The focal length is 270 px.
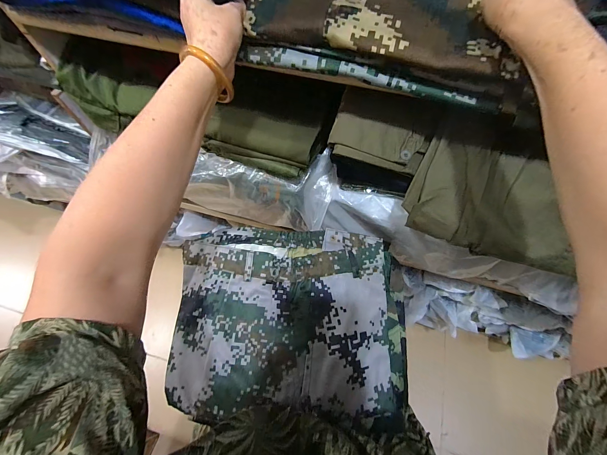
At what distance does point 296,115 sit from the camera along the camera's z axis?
0.427 meters

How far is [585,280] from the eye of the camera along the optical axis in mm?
198

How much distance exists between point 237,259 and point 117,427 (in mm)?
281

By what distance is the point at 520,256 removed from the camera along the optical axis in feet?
1.187

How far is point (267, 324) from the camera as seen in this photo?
0.402 meters

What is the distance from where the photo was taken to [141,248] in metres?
0.235

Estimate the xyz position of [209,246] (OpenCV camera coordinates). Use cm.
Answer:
(-16.7, 3.4, 47.1)

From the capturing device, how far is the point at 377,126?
14.38 inches

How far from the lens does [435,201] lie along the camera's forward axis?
0.372 meters

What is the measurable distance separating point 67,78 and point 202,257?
39.5 centimetres

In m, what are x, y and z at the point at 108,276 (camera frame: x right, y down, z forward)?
(-0.158, 0.040, 0.216)

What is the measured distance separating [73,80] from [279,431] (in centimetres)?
64.4

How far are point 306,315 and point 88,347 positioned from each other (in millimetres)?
278

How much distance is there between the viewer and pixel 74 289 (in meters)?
0.197

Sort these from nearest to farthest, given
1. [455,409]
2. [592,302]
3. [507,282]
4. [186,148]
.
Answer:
[592,302]
[186,148]
[507,282]
[455,409]

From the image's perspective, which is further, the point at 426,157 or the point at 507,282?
the point at 507,282

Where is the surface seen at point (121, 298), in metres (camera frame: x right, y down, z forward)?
(-0.150, 0.059, 0.221)

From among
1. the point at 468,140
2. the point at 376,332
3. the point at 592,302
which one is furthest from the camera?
the point at 376,332

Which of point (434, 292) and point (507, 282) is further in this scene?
point (434, 292)

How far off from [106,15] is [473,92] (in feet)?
1.486

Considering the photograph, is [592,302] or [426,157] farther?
[426,157]

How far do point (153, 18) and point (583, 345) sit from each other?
52.2cm

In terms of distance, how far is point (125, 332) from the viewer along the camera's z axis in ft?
0.658
